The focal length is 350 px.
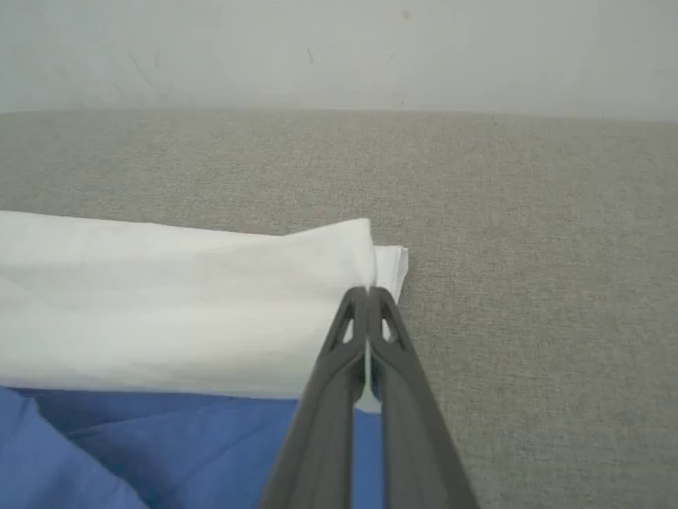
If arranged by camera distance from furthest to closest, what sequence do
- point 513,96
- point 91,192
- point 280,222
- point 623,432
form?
point 513,96 → point 91,192 → point 280,222 → point 623,432

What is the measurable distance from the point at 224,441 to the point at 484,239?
202mm

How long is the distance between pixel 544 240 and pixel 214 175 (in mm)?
282

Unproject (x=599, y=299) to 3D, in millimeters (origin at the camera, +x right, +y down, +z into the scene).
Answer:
(159, 27, 197)

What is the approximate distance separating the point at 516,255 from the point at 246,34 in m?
0.426

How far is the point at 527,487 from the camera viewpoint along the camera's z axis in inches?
5.62

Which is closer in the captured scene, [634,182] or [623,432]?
[623,432]

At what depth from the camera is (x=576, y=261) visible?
0.716ft

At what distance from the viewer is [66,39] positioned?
1.661 feet

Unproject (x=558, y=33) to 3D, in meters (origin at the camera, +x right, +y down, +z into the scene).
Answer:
(0.249, -0.252, 0.386)

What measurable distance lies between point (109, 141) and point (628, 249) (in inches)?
19.80

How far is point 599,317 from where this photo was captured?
7.44 inches

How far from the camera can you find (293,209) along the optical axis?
0.285m

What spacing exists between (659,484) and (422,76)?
462mm

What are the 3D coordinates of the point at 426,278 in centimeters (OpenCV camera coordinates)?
(5.7, 1.6, 22.4)

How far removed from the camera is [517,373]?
0.576ft

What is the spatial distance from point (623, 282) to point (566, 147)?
0.159 meters

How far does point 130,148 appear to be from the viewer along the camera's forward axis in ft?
1.291

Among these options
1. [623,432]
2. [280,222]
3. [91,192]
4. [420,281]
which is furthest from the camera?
[91,192]

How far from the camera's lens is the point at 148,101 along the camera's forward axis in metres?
0.559

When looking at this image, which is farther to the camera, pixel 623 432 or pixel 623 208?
pixel 623 208

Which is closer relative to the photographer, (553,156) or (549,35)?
(553,156)

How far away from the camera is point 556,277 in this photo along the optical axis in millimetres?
212
